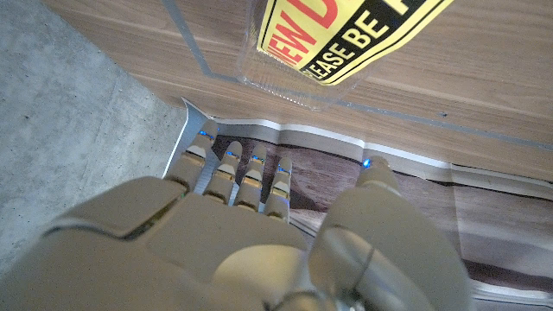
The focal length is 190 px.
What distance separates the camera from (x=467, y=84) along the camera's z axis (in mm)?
239

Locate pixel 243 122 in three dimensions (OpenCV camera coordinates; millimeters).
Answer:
(-87, -103, 561)

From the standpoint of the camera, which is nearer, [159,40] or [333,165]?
[159,40]

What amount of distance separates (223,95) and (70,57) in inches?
10.51

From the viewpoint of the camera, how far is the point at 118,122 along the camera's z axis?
46.9 centimetres

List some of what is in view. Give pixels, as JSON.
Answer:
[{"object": "transparent container wall", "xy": [285, 86]}]

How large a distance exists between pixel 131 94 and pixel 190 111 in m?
0.144

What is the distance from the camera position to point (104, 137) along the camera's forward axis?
440mm

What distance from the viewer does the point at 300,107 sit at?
41.0 cm

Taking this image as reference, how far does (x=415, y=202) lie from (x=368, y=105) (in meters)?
0.308

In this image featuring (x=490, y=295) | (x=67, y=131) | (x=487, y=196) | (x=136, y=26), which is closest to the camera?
(x=136, y=26)

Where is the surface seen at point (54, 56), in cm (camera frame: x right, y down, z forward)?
(-36.1, -15.9, 31.8)

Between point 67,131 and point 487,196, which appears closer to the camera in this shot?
point 67,131

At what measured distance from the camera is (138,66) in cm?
41.4

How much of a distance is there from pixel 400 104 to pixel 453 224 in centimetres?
34.4

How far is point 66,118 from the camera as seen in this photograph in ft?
1.156

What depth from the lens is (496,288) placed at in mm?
405

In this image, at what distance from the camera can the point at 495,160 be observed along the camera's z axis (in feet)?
1.398
